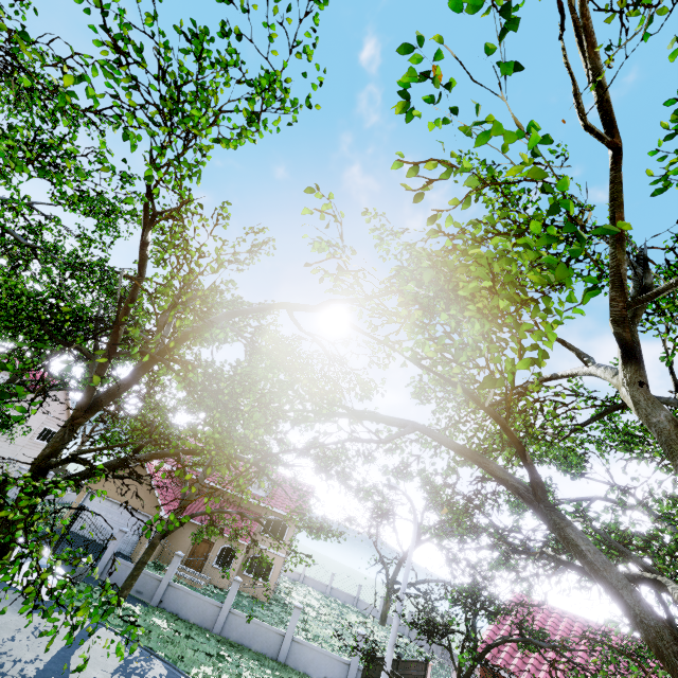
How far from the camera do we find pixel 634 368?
4957mm

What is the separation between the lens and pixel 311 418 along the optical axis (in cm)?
648

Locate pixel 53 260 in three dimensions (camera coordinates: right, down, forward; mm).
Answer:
(-8961, -2477, 10641)

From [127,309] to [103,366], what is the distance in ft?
5.78

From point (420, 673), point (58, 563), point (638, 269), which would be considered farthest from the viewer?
point (420, 673)

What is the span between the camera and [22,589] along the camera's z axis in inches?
555

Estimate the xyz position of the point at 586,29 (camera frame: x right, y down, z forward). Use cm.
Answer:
(346, -433, 474)

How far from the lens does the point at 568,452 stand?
11555 mm

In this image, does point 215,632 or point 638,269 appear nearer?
point 638,269

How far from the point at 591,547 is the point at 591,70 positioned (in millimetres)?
6549

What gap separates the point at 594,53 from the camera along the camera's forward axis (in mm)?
4891

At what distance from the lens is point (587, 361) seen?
708cm

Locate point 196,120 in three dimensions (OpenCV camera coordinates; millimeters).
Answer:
(-2320, -3562, 5520)

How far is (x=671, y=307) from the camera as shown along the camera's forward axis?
7.34 m

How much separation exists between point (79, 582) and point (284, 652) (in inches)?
431

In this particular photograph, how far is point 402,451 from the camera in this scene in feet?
27.4

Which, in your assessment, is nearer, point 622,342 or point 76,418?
point 622,342

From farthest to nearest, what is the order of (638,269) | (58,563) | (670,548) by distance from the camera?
1. (670,548)
2. (638,269)
3. (58,563)

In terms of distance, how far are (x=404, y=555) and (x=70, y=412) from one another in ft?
125

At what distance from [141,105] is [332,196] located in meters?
4.59

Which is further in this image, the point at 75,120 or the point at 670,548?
the point at 75,120

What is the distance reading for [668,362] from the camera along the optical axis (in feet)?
22.5

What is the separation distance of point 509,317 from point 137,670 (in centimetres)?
1770
